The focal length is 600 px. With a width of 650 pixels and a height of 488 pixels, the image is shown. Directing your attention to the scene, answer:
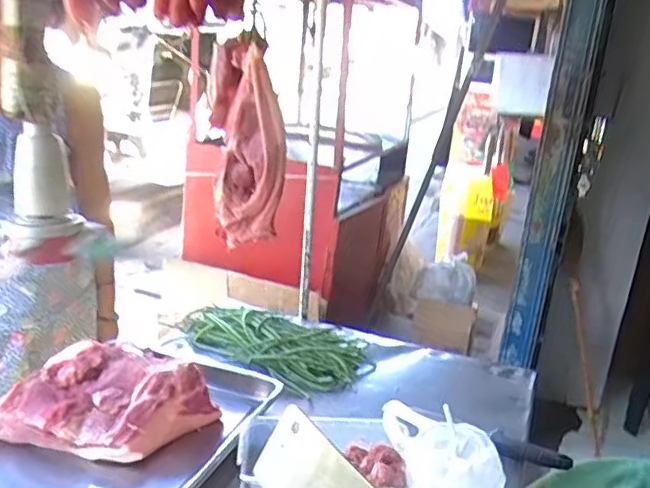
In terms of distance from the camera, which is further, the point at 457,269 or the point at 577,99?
the point at 457,269

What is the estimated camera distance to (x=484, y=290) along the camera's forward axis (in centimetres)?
276.4

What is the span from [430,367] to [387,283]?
132.3cm

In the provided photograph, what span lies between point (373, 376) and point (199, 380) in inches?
15.28

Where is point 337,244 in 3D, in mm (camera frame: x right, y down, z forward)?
(51, 2, 2479)

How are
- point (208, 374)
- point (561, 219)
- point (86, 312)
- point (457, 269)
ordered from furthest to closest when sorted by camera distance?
point (457, 269)
point (561, 219)
point (86, 312)
point (208, 374)

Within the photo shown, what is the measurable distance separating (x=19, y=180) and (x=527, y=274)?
1632 mm

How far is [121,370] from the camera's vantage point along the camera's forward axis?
3.376 feet

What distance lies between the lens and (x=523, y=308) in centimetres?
200.2

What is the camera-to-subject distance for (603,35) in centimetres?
167.7

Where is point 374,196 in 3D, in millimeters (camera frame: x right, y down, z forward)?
(191, -183, 2328)

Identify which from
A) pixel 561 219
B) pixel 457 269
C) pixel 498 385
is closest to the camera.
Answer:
pixel 498 385

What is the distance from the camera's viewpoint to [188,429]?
986mm

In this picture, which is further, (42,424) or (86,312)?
(86,312)

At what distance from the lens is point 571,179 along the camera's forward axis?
183.3 centimetres

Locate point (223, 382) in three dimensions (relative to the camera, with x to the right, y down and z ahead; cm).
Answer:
(-19.0, 25.9, 113.0)

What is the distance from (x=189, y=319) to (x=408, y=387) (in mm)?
502

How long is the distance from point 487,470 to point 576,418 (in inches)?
71.60

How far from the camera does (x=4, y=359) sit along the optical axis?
4.226ft

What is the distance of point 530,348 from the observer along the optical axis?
2.111 m

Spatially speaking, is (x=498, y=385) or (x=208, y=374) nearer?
(x=208, y=374)

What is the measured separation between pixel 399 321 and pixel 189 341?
162.3 centimetres

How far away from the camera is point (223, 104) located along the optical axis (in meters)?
0.991
